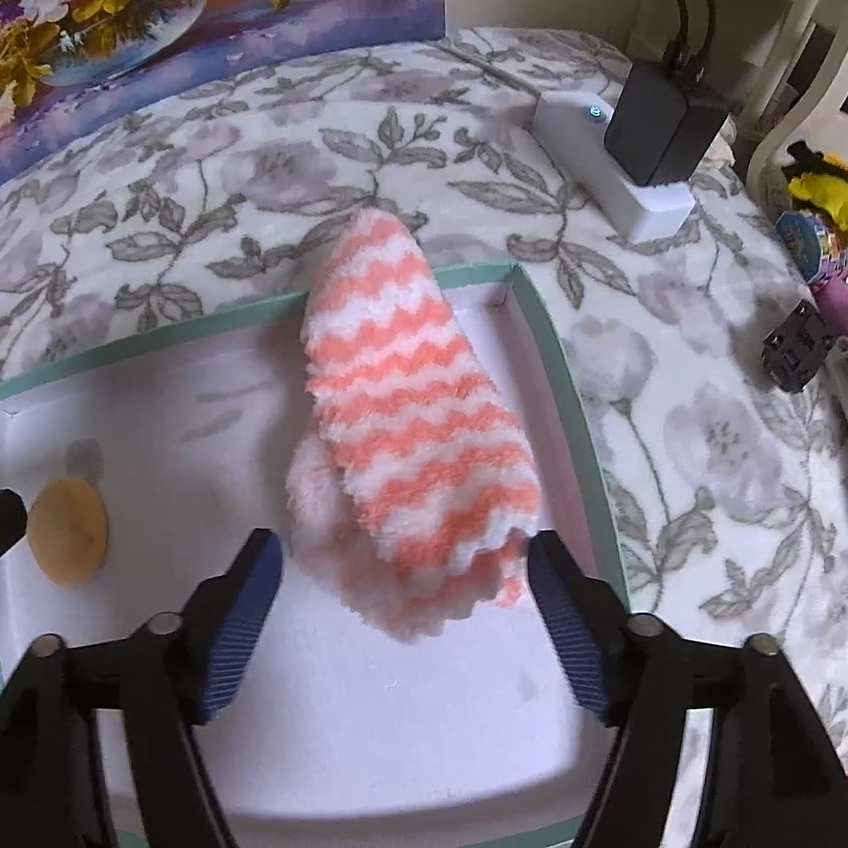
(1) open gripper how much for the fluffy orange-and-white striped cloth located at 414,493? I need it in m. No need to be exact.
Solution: 0.07
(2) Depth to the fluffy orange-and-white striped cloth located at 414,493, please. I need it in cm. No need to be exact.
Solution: 13
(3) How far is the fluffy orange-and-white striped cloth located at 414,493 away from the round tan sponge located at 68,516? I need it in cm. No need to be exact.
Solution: 16
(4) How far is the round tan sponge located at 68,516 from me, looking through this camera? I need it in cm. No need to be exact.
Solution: 15
